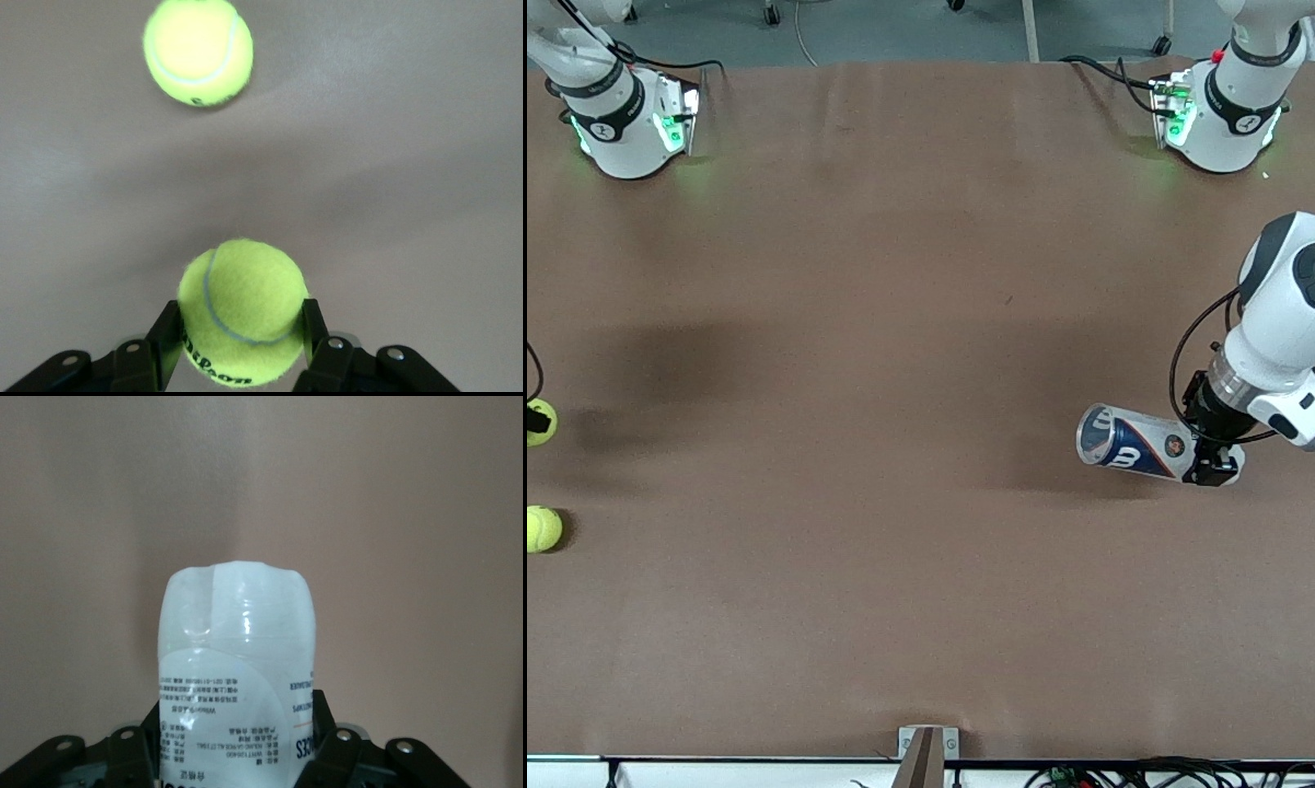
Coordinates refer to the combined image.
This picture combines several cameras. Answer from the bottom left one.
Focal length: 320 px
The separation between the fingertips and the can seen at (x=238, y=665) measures 6 cm.
